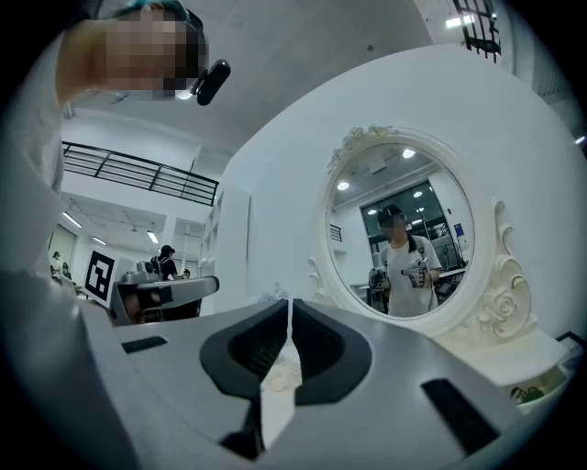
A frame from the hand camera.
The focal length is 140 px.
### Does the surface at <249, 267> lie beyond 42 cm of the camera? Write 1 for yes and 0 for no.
1

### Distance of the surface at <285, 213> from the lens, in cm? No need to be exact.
I'd estimate 75 cm.

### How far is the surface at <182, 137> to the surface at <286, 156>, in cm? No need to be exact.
~405 cm

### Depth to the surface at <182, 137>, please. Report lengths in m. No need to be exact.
I'd estimate 2.71 m.

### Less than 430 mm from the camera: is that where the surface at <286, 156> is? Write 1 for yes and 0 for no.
0

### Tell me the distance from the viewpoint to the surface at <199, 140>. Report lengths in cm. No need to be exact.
299 cm or so.

